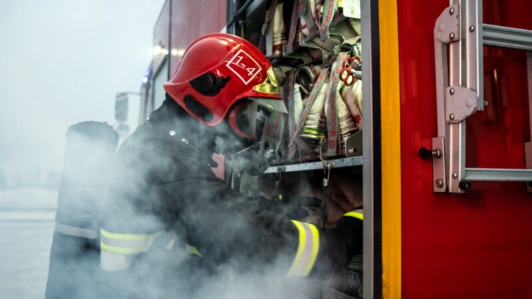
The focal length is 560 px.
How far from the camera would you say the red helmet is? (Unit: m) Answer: 1.60
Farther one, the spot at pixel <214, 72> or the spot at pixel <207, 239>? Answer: spot at pixel <214, 72>
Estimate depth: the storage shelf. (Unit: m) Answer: 1.71
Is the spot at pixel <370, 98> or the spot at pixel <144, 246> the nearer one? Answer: spot at pixel <370, 98>
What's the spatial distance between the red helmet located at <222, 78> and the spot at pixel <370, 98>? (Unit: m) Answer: 0.54
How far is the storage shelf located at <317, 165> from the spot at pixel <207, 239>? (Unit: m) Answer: 0.50
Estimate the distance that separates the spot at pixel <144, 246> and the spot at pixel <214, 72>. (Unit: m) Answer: 0.53
